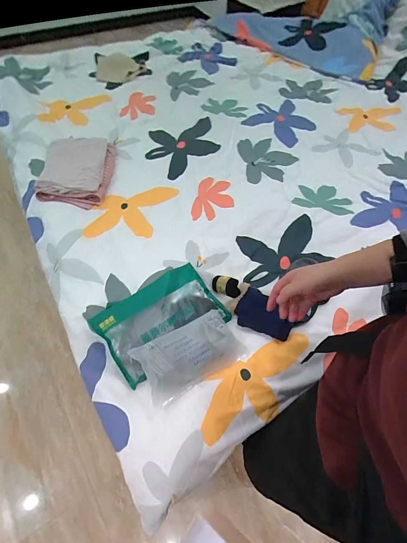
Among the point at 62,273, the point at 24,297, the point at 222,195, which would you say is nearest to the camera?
the point at 62,273

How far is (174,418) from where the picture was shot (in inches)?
22.49

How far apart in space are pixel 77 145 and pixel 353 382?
1.08 metres

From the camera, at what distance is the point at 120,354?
0.64m

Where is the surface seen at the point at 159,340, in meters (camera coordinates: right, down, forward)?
(-0.093, 0.146, 0.614)

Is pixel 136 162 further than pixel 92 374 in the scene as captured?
Yes

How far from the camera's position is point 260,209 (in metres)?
0.93

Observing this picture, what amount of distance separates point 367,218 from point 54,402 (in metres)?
1.33

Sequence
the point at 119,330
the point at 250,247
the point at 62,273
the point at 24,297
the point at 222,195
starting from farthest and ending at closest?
the point at 24,297 > the point at 222,195 > the point at 250,247 > the point at 62,273 > the point at 119,330

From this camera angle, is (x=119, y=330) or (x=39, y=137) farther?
(x=39, y=137)

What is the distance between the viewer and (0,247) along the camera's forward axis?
4.978 feet

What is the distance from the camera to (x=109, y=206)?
36.74 inches

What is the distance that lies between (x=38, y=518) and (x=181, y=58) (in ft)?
6.57

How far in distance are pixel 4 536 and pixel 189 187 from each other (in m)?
1.29

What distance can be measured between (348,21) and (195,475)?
173.4cm

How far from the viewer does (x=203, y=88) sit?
1.35 metres

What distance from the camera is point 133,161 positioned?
105.7 centimetres

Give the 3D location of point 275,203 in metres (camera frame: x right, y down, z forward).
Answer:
(0.237, -0.225, 0.958)

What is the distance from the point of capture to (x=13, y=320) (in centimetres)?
132.6

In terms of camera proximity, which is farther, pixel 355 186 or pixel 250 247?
pixel 355 186

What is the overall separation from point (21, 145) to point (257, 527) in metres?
1.55

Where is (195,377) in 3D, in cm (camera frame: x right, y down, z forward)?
(-1.7, 21.9, 60.4)

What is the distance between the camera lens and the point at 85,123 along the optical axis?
1.19 meters
